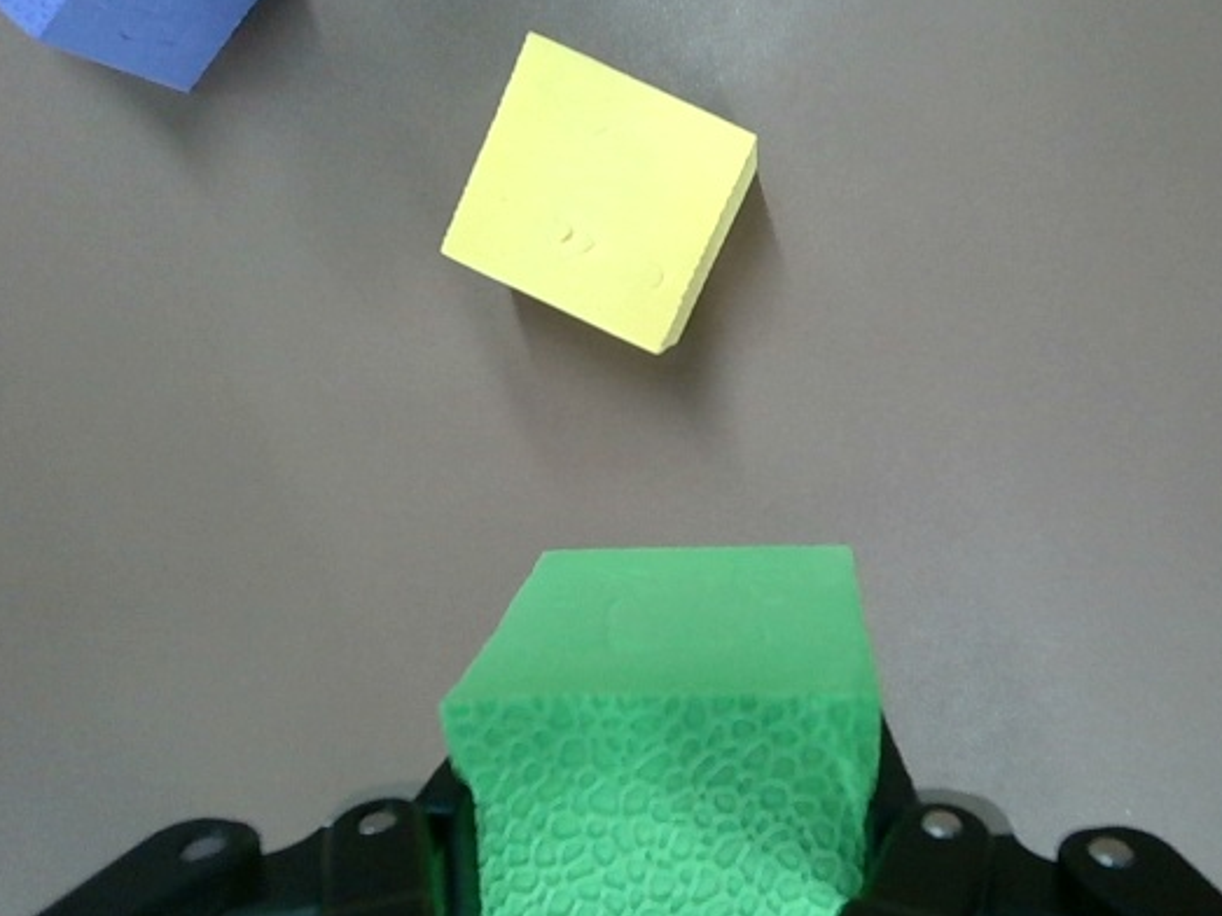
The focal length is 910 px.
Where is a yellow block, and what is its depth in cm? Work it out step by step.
Position in the image: (606, 188)
Opposite edges: (550, 303), (649, 86)
Size in the image = √((649 − 550)² + (303 − 86)²) = 239 px
Actual size ≈ 6.0 cm
Distance from the camera = focal length × actual size ÷ size in the image = 910 × 6.0 ÷ 239 = 22.8 cm
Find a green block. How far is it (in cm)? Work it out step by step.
Position in the image: (664, 723)
Opposite edges: (454, 764), (877, 764)
Size in the image = 877 − 454 = 423 px
Actual size ≈ 5.6 cm
Distance from the camera = focal length × actual size ÷ size in the image = 910 × 5.6 ÷ 423 = 12.0 cm
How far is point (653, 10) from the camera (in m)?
0.278
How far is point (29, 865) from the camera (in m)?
0.329
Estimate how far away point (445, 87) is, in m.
0.284
